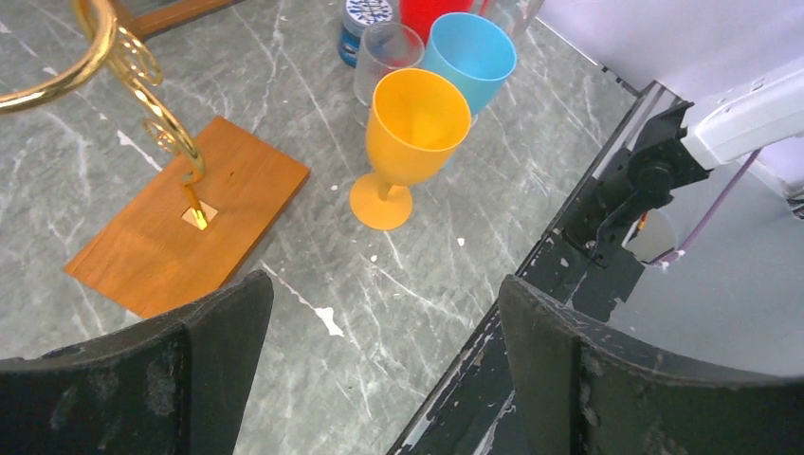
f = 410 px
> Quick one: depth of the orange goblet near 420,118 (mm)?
393 millimetres
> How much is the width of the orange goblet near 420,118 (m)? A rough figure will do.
0.07 metres
